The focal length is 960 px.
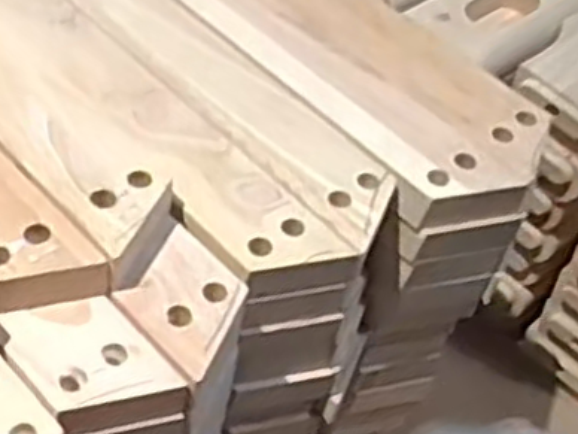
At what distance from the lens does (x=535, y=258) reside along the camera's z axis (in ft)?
2.12

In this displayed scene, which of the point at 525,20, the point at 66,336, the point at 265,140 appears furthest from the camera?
the point at 525,20

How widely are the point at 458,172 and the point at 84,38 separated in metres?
0.18

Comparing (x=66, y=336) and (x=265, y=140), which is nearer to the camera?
(x=66, y=336)

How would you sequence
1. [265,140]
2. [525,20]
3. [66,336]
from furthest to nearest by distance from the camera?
1. [525,20]
2. [265,140]
3. [66,336]

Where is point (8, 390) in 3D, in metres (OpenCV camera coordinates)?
(-0.098, 0.060, 0.325)

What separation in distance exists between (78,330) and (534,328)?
0.42 m

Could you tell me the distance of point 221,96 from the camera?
0.44 metres

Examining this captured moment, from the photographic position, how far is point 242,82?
44.7cm

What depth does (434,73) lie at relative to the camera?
0.47 metres

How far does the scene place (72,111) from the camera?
0.40 metres

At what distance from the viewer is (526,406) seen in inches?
27.24

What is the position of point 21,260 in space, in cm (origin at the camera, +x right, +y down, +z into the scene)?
(-9.7, 1.6, 33.8)

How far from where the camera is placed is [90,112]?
0.40 meters

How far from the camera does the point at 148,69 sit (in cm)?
44.4

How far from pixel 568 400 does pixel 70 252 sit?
0.45 meters

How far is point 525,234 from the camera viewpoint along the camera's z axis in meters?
0.63

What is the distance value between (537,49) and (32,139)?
0.35 meters

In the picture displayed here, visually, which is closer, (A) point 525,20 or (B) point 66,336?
(B) point 66,336

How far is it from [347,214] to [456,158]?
63 millimetres

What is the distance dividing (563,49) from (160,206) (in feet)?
1.10

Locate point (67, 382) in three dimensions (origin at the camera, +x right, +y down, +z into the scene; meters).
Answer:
(-0.079, 0.059, 0.335)
